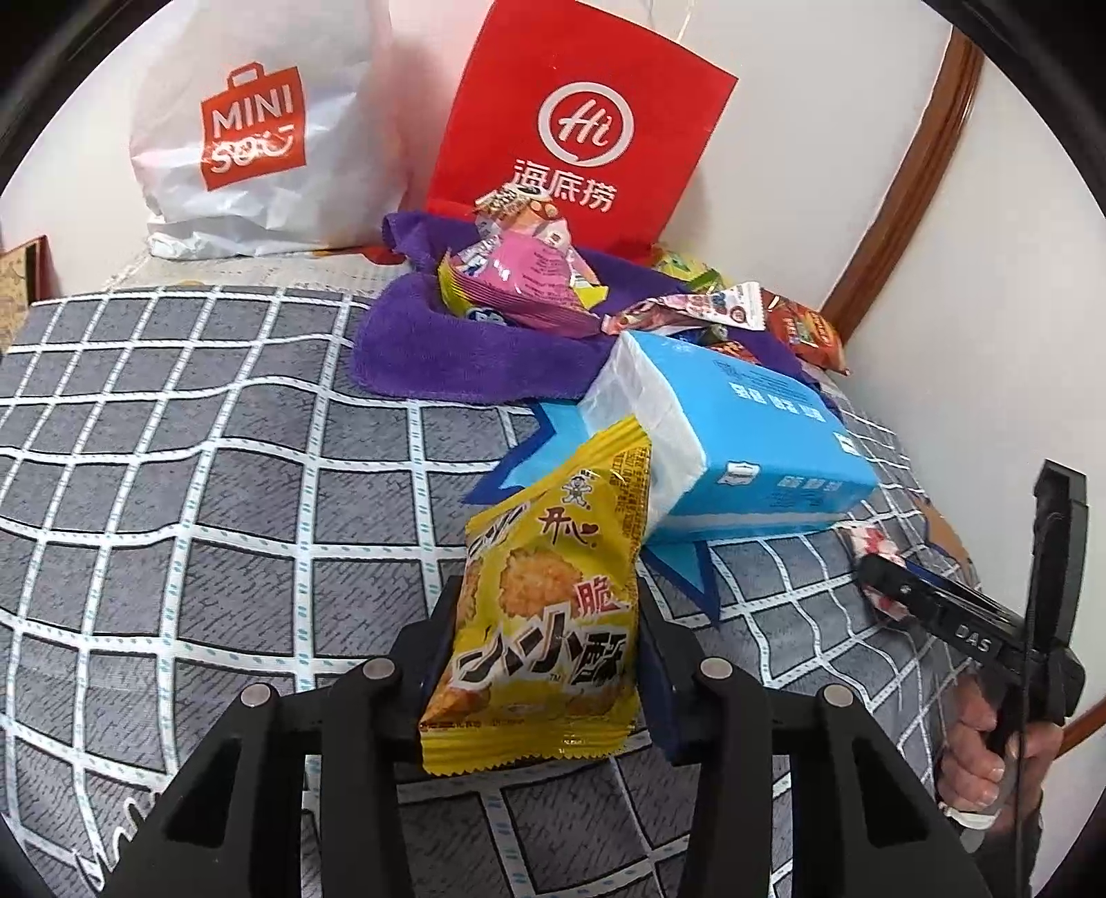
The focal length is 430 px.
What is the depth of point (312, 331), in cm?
18.7
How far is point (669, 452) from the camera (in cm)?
15.4
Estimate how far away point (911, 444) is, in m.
0.511
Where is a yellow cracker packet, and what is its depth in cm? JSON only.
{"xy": [539, 671], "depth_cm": 8.1}
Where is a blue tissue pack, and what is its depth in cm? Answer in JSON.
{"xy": [751, 456], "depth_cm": 14.5}
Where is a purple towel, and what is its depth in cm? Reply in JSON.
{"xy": [413, 347], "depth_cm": 17.2}
